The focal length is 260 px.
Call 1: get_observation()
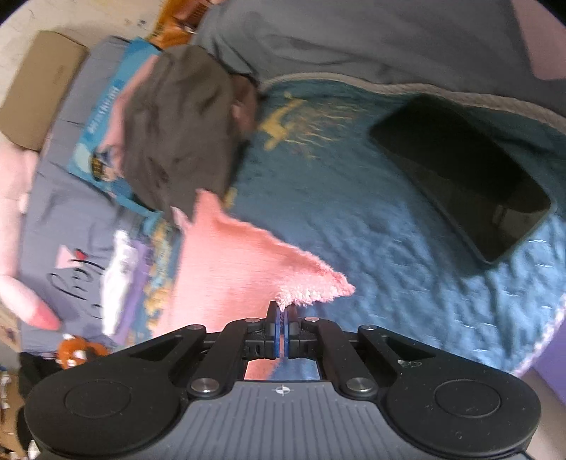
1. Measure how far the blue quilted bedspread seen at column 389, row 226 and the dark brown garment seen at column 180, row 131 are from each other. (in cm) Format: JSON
{"answer_cm": 37.6}
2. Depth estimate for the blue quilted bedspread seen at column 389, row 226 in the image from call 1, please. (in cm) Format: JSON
{"answer_cm": 18.6}
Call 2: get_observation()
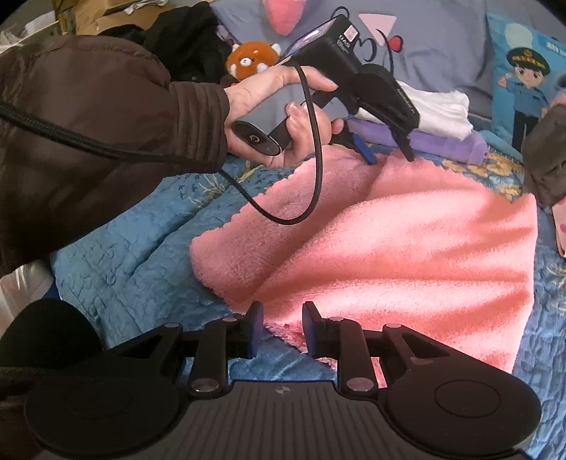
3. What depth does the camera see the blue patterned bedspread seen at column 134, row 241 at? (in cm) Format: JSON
{"answer_cm": 38.5}
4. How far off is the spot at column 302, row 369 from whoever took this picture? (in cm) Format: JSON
{"answer_cm": 17.4}
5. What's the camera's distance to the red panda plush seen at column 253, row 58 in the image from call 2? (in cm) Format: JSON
{"answer_cm": 56.0}
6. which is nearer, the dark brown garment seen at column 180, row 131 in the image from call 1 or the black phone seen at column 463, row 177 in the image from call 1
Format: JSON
{"answer": "black phone"}
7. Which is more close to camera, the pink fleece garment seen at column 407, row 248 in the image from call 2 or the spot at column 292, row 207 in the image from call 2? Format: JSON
{"answer": "pink fleece garment seen at column 407, row 248 in the image from call 2"}
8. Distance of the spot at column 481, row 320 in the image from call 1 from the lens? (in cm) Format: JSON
{"answer_cm": 12.4}
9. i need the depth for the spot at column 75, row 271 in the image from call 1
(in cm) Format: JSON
{"answer_cm": 68.9}
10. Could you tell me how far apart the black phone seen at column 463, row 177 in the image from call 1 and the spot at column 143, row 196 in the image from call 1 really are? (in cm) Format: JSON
{"answer_cm": 57.7}
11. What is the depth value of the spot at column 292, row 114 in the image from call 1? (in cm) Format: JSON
{"answer_cm": 33.3}
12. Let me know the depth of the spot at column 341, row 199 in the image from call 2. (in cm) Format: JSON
{"answer_cm": 30.0}
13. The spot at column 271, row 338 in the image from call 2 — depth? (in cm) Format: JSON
{"answer_cm": 19.6}
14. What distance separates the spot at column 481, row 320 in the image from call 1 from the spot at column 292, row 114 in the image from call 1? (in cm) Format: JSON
{"answer_cm": 33.0}
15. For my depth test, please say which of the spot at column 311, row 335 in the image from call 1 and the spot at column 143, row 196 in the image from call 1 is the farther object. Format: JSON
{"answer": "spot at column 143, row 196 in the image from call 1"}
